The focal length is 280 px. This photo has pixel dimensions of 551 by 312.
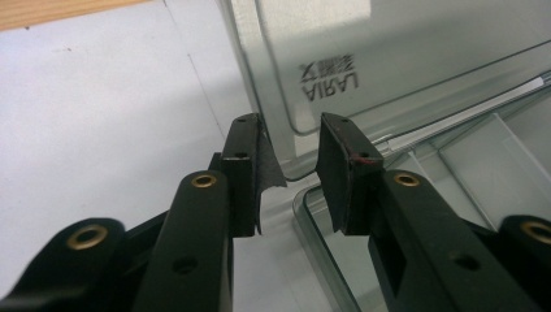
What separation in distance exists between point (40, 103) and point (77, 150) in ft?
0.118

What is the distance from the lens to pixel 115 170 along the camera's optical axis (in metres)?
0.138

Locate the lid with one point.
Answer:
(403, 52)

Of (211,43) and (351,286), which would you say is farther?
(211,43)

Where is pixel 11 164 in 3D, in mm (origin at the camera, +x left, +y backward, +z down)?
(127, -134, 4)

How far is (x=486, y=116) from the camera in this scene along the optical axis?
12.6 centimetres

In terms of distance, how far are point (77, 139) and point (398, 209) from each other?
15.2 centimetres

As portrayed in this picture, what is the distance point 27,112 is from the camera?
0.145 metres

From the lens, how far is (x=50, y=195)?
0.131 m

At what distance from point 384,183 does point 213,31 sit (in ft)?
0.495

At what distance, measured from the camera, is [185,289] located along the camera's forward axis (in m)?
0.048

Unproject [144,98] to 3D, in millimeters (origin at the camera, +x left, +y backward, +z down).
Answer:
(72, -156, -32)

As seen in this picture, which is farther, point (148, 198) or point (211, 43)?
point (211, 43)

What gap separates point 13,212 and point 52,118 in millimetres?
49

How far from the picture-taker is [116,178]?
137 millimetres

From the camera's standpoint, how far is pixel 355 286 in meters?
0.129

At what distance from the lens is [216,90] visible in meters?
0.162

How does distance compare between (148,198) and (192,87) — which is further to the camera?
(192,87)
